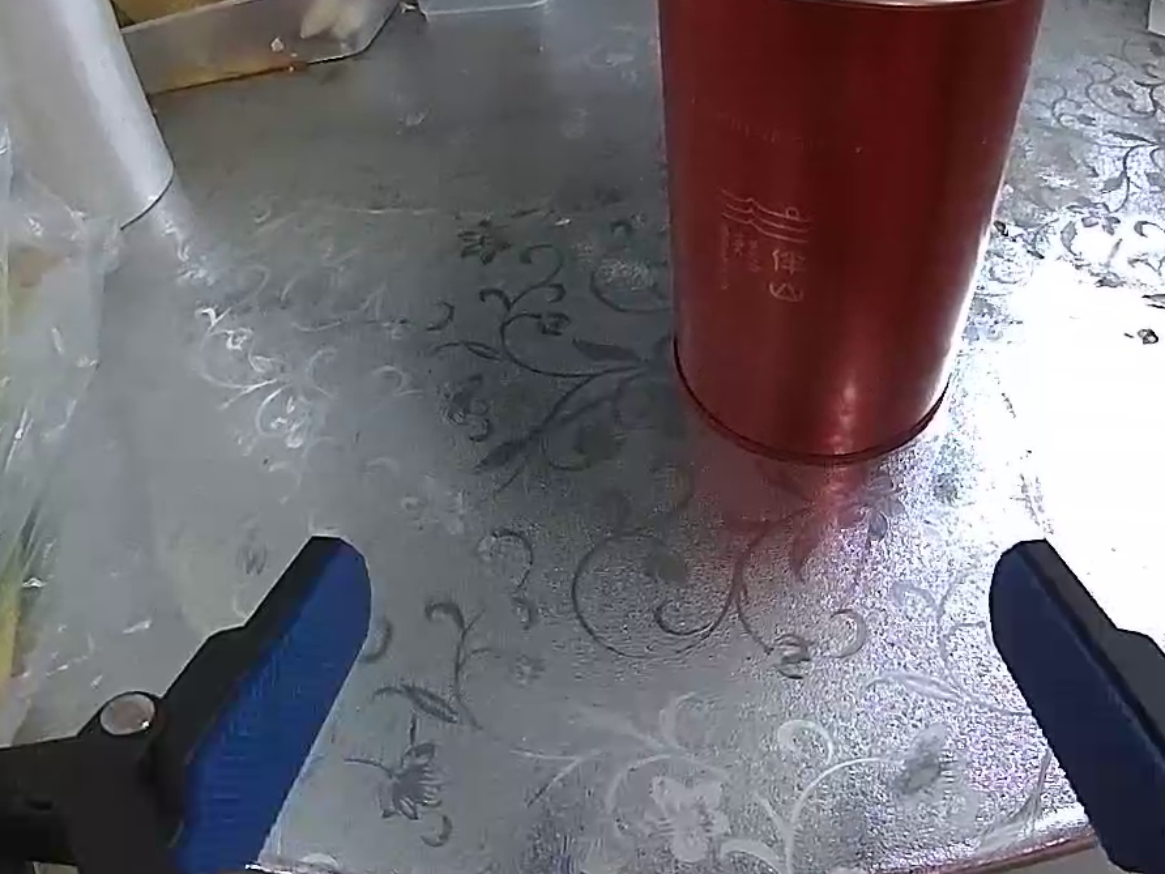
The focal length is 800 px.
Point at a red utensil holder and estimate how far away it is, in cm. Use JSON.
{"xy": [833, 136], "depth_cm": 15.0}
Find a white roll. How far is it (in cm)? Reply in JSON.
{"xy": [93, 96], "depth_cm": 29.3}
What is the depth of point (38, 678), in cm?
17.0
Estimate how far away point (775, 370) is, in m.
0.203
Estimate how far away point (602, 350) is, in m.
0.259
